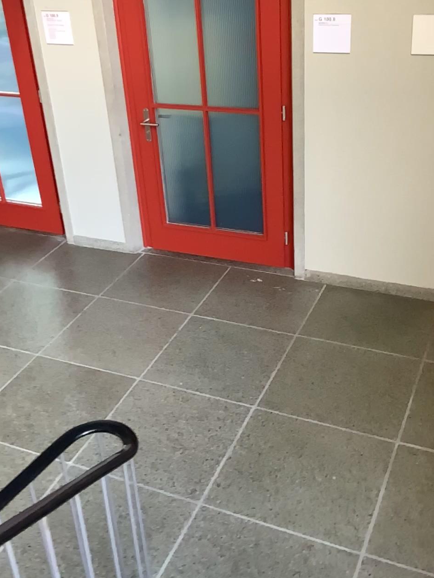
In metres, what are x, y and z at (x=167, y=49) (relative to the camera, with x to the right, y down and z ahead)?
(-0.32, -1.53, 4.62)

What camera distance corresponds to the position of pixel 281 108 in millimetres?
4400

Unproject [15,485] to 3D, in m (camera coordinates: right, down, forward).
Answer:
(-0.58, 0.57, 2.15)

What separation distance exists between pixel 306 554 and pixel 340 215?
7.27 ft

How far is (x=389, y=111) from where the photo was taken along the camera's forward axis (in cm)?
413

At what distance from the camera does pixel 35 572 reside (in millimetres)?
2715

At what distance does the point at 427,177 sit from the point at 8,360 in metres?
2.66

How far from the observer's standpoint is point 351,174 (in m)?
4.42

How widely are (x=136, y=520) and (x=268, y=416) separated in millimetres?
1456

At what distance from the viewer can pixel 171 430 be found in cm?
373

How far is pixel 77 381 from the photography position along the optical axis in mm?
4111

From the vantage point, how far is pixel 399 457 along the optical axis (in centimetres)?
347

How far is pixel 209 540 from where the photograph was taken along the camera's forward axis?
3126 mm

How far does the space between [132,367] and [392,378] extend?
4.69 ft

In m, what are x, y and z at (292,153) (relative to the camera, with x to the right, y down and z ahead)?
(0.46, -0.83, 4.49)

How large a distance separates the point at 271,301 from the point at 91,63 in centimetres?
195

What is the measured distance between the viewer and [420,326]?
14.3 feet
